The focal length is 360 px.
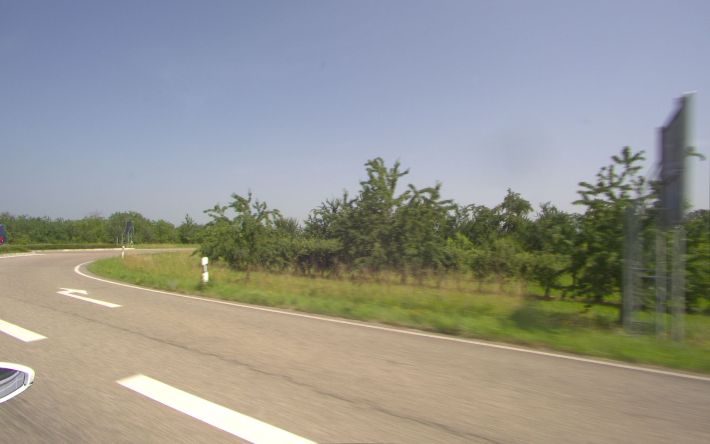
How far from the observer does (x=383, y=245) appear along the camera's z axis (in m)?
18.6

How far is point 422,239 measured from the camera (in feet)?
55.7

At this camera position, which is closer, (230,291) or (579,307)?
(230,291)

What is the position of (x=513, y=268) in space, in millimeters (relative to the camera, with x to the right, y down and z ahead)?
(9161, 2172, 20980)

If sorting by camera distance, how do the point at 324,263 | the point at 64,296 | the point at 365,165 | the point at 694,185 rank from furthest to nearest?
the point at 324,263 → the point at 365,165 → the point at 64,296 → the point at 694,185

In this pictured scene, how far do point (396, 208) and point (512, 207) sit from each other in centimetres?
2824

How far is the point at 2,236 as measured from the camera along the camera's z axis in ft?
121

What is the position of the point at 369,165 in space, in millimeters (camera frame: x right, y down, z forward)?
(696, -2966, 17658)

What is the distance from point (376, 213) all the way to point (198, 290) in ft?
35.1

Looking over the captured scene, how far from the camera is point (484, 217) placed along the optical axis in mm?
32980

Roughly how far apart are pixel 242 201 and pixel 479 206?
21.2 metres

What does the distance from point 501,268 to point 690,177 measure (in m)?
16.8

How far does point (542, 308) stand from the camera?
17756 millimetres

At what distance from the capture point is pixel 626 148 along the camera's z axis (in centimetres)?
1326

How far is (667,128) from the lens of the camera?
675 centimetres

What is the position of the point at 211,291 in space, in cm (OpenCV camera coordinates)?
(-405, 171, 1023)

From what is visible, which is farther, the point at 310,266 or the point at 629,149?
the point at 310,266

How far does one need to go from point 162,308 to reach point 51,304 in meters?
2.82

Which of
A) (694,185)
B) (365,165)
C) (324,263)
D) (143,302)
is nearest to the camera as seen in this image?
(694,185)

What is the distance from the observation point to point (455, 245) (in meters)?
27.1

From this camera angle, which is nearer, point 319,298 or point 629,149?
point 319,298

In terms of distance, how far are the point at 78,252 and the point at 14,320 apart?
29.6 metres

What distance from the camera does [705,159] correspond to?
38.7 feet
